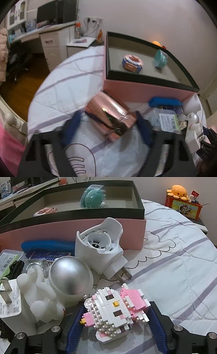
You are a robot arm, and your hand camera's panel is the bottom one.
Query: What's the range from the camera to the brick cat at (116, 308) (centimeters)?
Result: 9.4 centimeters
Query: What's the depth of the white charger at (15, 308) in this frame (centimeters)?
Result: 7.5 centimeters
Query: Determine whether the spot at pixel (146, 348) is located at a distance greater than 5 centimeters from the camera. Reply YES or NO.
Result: YES
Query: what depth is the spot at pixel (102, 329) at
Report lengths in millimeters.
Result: 86 millimeters
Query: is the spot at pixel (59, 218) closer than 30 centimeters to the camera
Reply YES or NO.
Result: YES
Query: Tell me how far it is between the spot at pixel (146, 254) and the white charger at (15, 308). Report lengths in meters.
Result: 0.159 meters
